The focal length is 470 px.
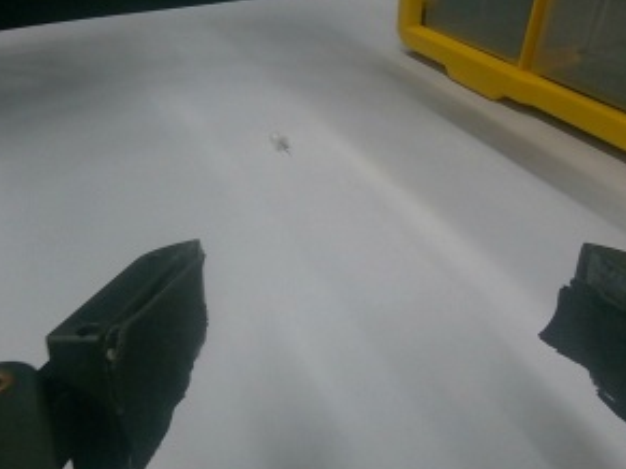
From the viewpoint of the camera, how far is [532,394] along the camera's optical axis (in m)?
0.16

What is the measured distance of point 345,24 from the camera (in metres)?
0.49

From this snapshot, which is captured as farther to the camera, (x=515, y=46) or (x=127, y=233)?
(x=515, y=46)

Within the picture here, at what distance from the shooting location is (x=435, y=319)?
7.35 inches

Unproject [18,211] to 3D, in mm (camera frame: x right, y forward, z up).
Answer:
(-160, 262, 12)

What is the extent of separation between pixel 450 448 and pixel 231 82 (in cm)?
32.4

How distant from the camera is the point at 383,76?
15.03 inches

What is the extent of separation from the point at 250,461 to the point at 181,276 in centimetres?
9.1

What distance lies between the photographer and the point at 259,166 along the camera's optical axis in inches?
11.19

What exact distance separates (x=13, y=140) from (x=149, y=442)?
0.32 m

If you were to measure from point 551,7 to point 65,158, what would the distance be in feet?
1.05

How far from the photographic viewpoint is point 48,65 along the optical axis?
1.407 ft

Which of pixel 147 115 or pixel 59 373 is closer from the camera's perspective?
pixel 59 373

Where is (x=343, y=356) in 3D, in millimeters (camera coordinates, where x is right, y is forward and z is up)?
(12, 177, -46)

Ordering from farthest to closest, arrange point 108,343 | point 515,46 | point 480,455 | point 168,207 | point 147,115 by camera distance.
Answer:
point 147,115
point 515,46
point 168,207
point 480,455
point 108,343

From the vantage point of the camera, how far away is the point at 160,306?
0.08 meters

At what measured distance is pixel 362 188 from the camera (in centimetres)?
26.0

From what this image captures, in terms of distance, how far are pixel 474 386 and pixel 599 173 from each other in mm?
171

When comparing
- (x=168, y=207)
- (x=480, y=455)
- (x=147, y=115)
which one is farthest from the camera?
(x=147, y=115)

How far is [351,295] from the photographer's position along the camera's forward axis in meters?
0.20

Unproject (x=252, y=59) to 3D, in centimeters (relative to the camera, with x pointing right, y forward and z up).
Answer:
(-5.3, 42.4, 15.7)

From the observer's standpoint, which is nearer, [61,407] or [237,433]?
[61,407]

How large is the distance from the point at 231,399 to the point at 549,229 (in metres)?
0.17
